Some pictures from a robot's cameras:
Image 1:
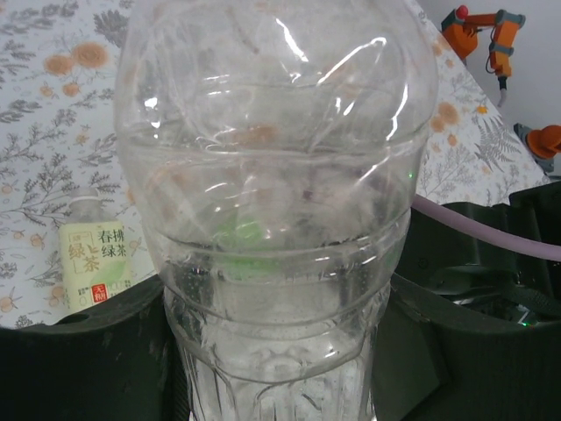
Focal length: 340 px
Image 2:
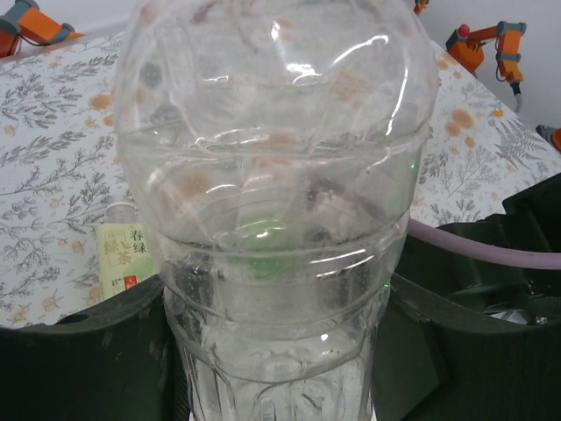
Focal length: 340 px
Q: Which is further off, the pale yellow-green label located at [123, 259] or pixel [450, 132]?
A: I'd go with pixel [450, 132].
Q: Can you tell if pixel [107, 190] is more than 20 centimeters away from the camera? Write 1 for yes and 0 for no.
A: 1
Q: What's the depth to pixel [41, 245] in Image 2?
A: 40.5 centimeters from the camera.
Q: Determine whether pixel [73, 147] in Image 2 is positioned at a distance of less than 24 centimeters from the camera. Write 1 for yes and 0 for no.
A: 0
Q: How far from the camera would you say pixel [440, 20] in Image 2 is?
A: Roughly 77.3 centimeters.
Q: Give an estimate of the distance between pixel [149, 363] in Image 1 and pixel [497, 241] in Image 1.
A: Close to 17.9 centimeters.
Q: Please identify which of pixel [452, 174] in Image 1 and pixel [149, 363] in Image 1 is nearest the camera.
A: Going with pixel [149, 363] in Image 1.
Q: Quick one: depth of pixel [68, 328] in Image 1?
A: The depth is 6.5 centimeters.
